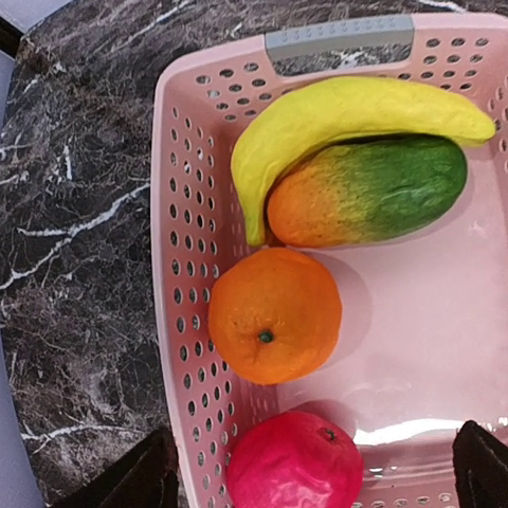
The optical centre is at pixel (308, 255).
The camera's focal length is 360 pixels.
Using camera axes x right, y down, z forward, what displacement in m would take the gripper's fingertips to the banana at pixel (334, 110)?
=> 0.011, -0.128, 0.083
